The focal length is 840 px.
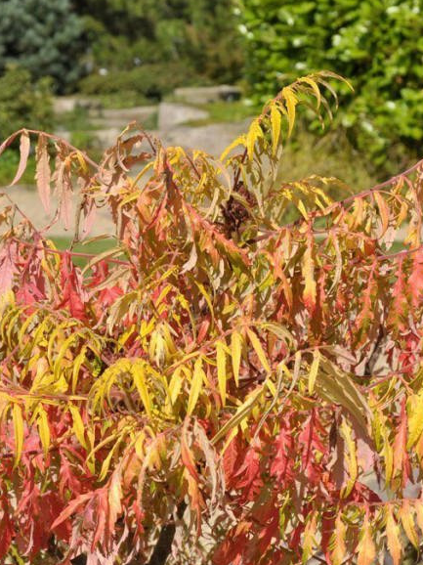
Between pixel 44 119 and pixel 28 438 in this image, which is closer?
pixel 28 438

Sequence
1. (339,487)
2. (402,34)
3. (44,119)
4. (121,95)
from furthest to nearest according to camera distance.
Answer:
(121,95)
(44,119)
(402,34)
(339,487)

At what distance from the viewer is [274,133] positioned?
1.55 metres

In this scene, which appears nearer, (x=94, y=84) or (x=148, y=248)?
(x=148, y=248)

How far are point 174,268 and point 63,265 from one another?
0.78 ft

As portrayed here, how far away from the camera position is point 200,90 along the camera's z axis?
1470cm

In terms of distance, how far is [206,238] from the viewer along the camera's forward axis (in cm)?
157

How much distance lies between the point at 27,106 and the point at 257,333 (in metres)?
8.80

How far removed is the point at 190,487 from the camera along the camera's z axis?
1.38 meters

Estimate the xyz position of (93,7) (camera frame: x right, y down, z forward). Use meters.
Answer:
(-2.58, -6.00, 18.32)

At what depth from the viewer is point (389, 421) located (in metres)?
1.71

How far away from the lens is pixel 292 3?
24.1ft

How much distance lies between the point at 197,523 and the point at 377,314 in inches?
23.6

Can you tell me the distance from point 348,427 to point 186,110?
33.1ft

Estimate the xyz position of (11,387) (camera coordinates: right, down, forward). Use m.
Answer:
(-0.38, 0.20, 1.58)

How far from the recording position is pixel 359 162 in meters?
7.66

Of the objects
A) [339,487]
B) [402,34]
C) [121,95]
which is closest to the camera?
[339,487]

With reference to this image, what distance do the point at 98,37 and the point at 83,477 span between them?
56.3 ft

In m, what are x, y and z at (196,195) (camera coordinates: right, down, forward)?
(-0.03, -0.19, 1.85)

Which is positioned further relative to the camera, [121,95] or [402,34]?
[121,95]

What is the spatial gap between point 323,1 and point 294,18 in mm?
305

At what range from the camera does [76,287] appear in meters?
1.77

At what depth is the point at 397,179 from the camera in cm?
177
